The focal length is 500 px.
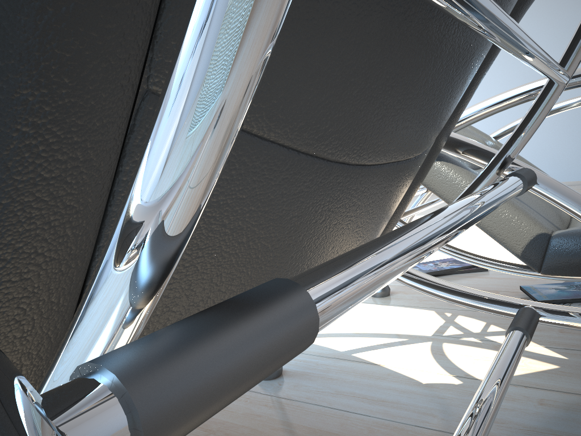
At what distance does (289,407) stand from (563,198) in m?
0.75

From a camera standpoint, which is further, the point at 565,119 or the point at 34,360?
the point at 565,119

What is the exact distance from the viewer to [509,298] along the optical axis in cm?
78

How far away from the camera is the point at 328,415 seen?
1105mm

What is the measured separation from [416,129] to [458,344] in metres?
1.13

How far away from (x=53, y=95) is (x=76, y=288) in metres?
0.12

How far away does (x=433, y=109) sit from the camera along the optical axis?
1.45ft

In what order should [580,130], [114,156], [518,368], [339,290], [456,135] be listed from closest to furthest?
[339,290], [114,156], [456,135], [518,368], [580,130]

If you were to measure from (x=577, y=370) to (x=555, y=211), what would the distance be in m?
0.39

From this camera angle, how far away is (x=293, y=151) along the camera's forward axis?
326 millimetres

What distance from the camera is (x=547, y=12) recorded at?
503 cm

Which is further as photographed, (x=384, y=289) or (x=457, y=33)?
(x=384, y=289)

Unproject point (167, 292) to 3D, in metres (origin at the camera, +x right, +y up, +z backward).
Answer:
(-0.08, -0.05, -0.33)

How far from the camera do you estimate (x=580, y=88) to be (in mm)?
4980

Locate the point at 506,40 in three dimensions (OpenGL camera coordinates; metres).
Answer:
(0.13, 0.11, -0.31)

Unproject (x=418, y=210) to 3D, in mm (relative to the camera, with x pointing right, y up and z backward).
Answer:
(324, 19, -1272)

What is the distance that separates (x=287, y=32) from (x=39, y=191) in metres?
0.15

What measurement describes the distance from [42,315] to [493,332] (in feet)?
4.73

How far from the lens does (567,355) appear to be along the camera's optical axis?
4.20ft

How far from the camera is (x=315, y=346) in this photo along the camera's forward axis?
1517 millimetres

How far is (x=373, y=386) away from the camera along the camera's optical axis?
1219 mm

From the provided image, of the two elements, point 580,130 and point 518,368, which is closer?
point 518,368

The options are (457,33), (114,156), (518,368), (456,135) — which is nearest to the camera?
(114,156)
